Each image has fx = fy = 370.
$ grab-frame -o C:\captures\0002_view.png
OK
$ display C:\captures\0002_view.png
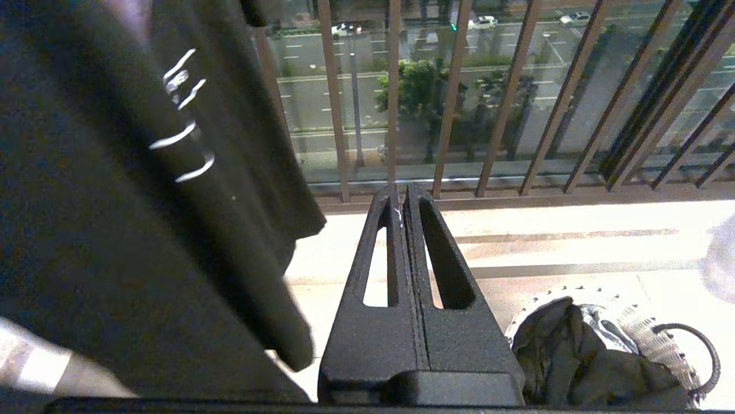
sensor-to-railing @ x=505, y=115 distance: 860mm
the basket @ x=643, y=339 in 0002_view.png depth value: 829mm
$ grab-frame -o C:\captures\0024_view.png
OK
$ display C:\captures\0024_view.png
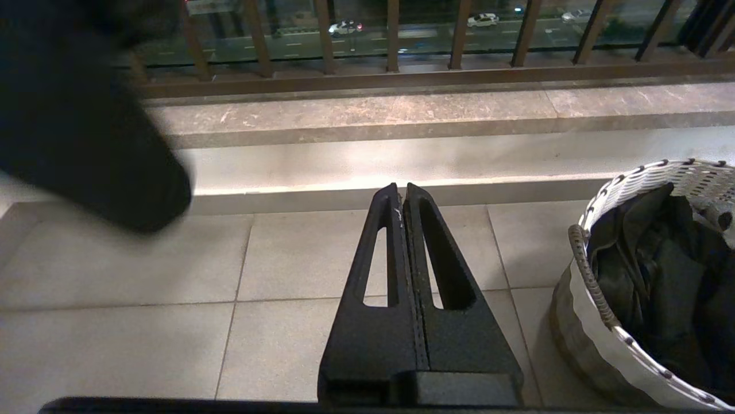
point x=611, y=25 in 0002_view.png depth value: 718mm
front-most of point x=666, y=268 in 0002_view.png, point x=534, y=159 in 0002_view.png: point x=534, y=159 in 0002_view.png
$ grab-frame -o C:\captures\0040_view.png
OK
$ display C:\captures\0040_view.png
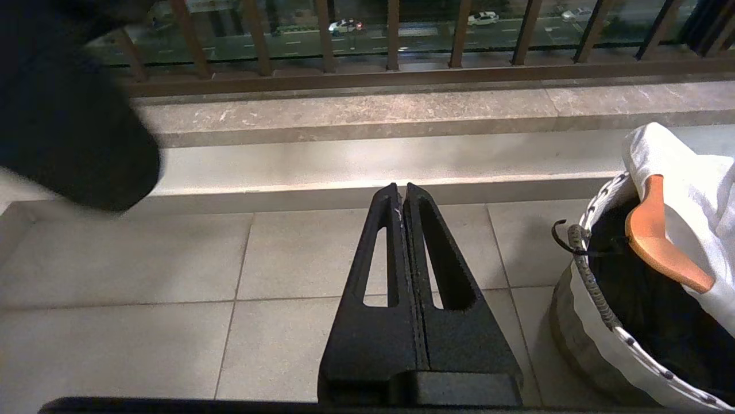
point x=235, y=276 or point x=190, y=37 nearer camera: point x=190, y=37
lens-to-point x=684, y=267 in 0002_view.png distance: 1206mm
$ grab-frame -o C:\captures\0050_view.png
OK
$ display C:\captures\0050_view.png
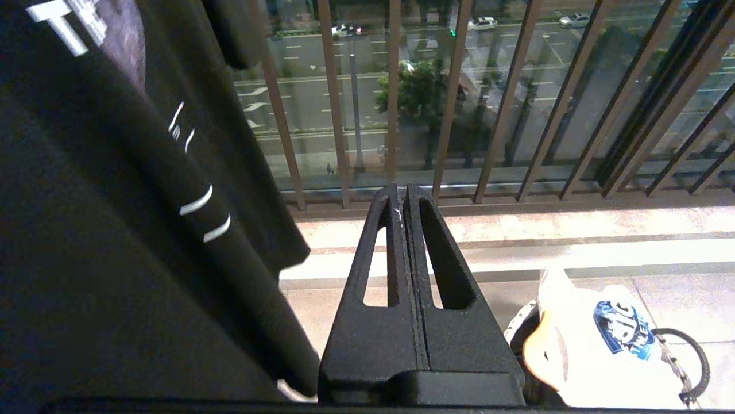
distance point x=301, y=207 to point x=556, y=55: 719mm
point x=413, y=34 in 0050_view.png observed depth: 719mm
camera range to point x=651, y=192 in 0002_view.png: 1040mm
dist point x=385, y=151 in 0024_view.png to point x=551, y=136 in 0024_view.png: 358mm
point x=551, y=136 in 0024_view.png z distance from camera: 801mm
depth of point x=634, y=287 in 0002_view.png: 1190mm
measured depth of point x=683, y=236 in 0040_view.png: 486mm
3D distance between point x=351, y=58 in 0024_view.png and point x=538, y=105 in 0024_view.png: 389mm
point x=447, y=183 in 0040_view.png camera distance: 882mm
